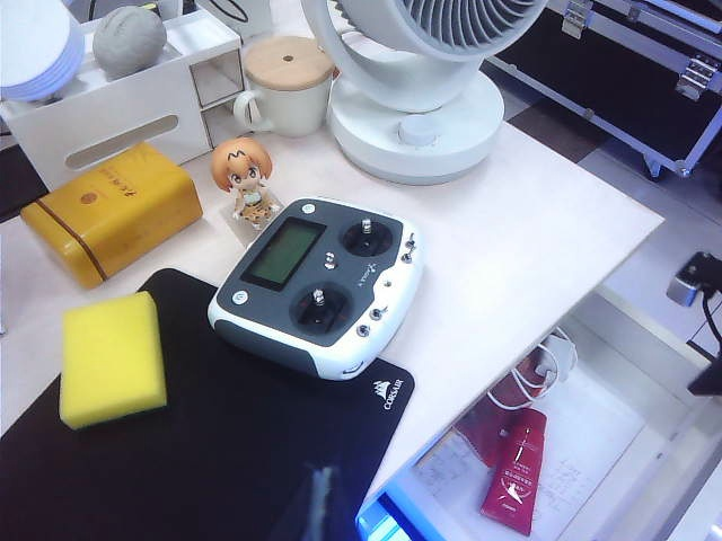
> Should the TCP slide left or right to align with the golden-yellow case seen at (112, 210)?
Left.
> How far are the gripper fingertips from the small figurine?
Around 422 mm.
> How should I move, left or right, to get my gripper in line with the sponge?
Left.
> What advance is still needed to bring the fingertips level with the sponge?
Around 256 mm.
> Along the approach axis only, how far from the fingertips to the golden-yellow case?
Around 370 mm.
